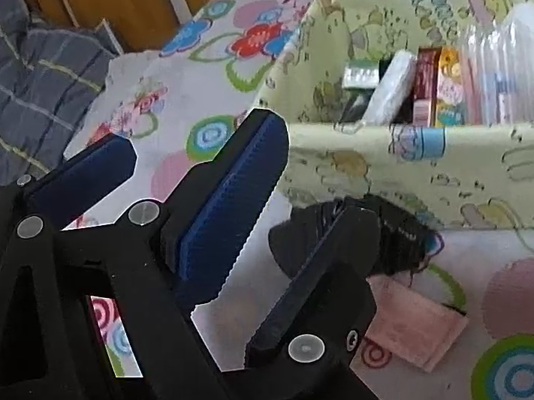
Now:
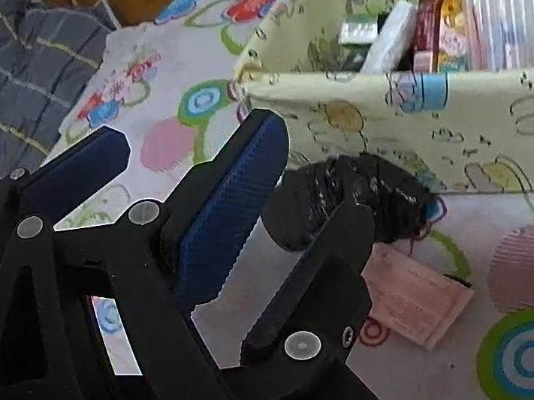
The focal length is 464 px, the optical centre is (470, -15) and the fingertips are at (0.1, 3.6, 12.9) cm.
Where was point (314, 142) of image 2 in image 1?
[321, 184]
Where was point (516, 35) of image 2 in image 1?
[509, 85]
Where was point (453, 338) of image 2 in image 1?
[449, 361]
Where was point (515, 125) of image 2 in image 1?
[507, 172]
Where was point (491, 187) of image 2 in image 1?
[485, 225]
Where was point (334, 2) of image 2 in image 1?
[337, 47]
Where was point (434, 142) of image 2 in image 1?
[433, 186]
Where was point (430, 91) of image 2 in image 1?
[429, 143]
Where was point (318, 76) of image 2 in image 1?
[325, 128]
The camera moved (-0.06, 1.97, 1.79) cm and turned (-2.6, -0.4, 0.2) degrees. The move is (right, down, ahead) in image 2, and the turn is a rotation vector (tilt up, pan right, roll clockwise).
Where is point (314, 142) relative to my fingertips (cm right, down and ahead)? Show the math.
Match in image 1: (321, 184)
Lens distortion: too large to triangulate
Depth ≈ 22.3 cm
Right of the camera ≈ -8.2 cm
Down from the camera ≈ 8.3 cm
Offset = (right, down, depth) − fingertips = (-8.2, 8.3, 22.3) − (0.1, 3.6, 12.9) = (-8.3, 4.7, 9.4) cm
Is that point where the fingertips would close? no
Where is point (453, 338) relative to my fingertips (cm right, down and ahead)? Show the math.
Match in image 1: (449, 361)
Lens distortion: too large to triangulate
Depth ≈ 17.4 cm
Right of the camera ≈ -0.8 cm
Down from the camera ≈ 16.9 cm
Offset = (right, down, depth) − fingertips = (-0.8, 16.9, 17.4) − (0.1, 3.6, 12.9) = (-0.9, 13.3, 4.5) cm
Is that point where the fingertips would close? no
